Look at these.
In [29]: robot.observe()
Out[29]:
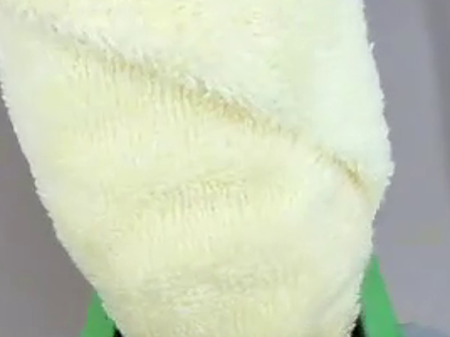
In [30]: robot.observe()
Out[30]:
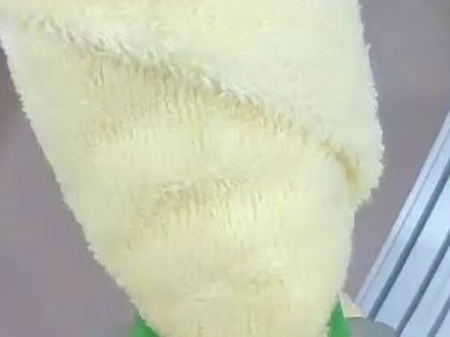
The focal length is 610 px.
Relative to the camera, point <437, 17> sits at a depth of 331 millimetres.
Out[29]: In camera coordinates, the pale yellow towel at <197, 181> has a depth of 95 millimetres.
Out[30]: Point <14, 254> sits 311 millimetres from the camera.
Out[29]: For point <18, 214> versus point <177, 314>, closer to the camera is point <177, 314>.
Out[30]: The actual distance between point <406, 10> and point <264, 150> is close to 275 millimetres.
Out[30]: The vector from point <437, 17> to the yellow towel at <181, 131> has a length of 289 millimetres.
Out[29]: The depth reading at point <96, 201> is 99 millimetres.
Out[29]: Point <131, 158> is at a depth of 94 millimetres.
